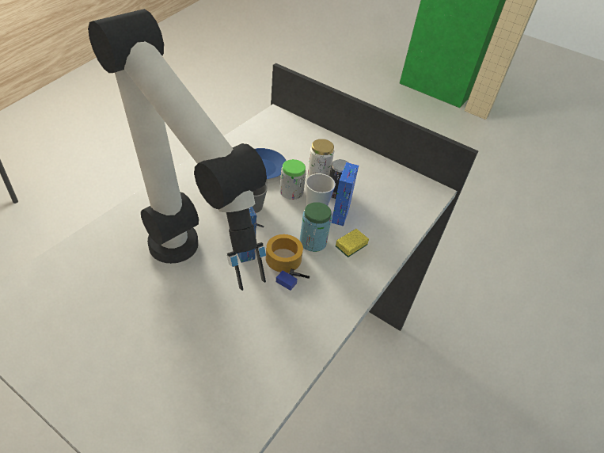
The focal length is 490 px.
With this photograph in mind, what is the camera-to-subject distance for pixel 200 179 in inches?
41.14

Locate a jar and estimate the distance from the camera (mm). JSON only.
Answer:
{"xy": [315, 226], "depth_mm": 1375}

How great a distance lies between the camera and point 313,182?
1.550 metres

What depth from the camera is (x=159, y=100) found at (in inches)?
40.07

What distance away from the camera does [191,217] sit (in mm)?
1325

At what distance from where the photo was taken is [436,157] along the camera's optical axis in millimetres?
1691

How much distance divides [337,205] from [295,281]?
11.28 inches

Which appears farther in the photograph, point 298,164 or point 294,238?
point 298,164

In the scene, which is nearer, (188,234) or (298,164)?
(188,234)

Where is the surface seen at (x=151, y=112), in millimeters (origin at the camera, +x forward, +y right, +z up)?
(1116, -344, 262)

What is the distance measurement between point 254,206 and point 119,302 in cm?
48.6

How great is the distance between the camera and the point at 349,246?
1447 mm

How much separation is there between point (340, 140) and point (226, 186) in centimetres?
95.3

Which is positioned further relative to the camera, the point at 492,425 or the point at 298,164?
the point at 492,425

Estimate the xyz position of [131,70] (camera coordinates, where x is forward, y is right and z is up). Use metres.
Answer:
(1.022, -0.358, 0.326)

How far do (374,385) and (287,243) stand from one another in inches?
40.12

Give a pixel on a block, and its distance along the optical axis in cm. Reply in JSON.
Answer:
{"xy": [286, 280], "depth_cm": 134.6}

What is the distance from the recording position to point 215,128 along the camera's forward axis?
104.3 centimetres

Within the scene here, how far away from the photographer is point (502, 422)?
2.077 m
